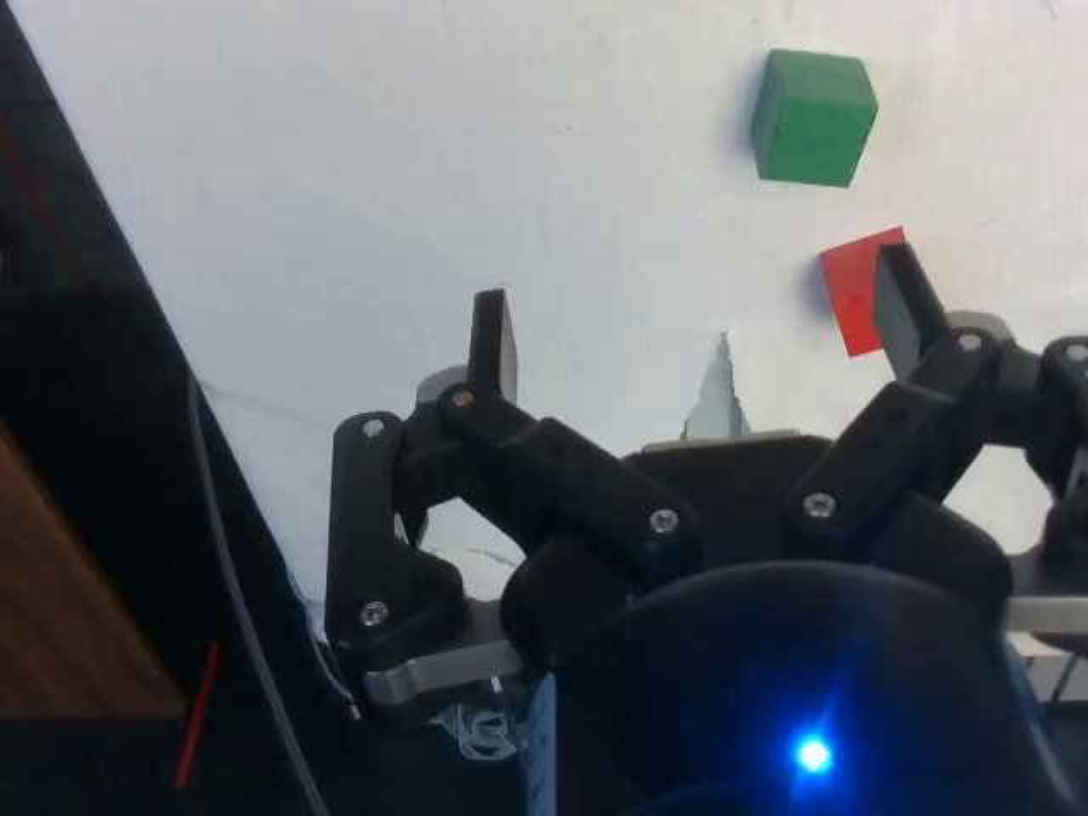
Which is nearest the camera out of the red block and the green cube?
The green cube is closer.
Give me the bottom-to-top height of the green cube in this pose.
I'd say 0.054m.
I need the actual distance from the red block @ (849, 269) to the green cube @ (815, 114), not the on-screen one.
0.126m or so.
